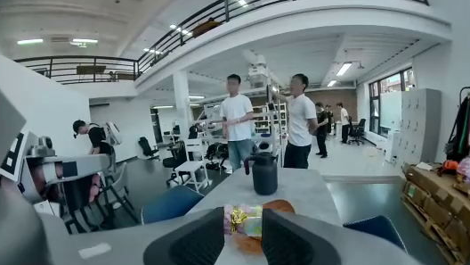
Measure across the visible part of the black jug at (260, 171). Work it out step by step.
True span: about 22.3 cm
Endpoints: (259, 153), (262, 194)
Apparent span = sqrt((262 - 259)^2 + (194 - 153)^2) = 41 px
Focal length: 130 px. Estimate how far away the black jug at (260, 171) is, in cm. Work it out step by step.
Distance = focal length * true span / apparent span = 130 * 22.3 / 41 = 70.7 cm
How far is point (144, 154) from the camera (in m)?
5.054
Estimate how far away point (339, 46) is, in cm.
202.5
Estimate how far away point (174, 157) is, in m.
2.494
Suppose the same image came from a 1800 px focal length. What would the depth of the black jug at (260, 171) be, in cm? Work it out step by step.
Distance = focal length * true span / apparent span = 1800 * 22.3 / 41 = 979.0 cm
